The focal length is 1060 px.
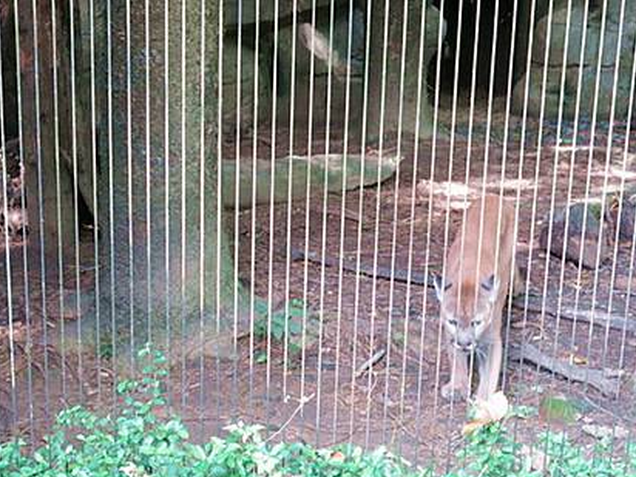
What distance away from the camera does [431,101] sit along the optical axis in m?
11.4

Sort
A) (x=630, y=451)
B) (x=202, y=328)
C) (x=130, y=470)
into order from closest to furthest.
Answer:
(x=130, y=470)
(x=630, y=451)
(x=202, y=328)

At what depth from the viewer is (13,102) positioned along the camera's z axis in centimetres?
872

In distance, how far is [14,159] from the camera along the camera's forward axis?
6580mm

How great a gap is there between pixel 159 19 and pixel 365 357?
68.4 inches

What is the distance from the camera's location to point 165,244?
449cm

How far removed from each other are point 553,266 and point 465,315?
1.88 m

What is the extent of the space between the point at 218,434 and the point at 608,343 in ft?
6.68

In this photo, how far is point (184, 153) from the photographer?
4527mm

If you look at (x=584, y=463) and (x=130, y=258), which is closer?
(x=584, y=463)

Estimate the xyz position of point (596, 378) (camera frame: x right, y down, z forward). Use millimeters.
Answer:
(1176, 594, 4517)

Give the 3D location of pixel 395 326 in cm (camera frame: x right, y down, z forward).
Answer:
(37, 42, 505)

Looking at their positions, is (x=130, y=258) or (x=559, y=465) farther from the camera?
(x=130, y=258)

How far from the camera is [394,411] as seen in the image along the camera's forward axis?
4.34 meters

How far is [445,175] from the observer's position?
8.51 meters

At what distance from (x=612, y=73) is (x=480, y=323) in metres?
7.36

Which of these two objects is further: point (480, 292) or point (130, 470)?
point (480, 292)

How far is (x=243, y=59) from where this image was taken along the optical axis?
998 centimetres

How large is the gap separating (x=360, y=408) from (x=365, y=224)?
2728mm

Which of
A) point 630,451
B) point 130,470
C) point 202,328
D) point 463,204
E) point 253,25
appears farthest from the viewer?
point 253,25

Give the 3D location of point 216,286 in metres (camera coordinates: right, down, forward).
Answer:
(-0.45, 0.21, 4.70)

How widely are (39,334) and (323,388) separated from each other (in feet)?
4.42

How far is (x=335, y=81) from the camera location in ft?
35.7
